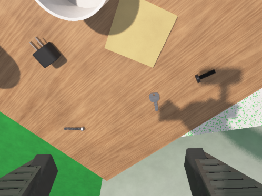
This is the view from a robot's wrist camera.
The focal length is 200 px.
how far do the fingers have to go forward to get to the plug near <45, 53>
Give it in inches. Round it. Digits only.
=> 9
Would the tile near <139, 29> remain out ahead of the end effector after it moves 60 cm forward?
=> No.
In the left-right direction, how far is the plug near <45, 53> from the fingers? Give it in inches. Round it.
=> 5 left
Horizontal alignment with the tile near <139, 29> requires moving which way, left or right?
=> right
